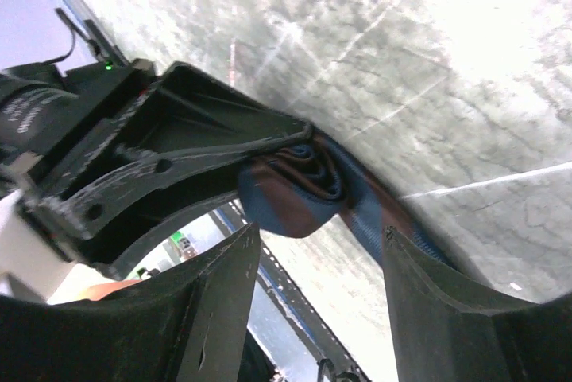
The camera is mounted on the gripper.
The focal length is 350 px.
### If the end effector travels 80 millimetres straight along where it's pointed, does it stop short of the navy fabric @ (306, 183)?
No.

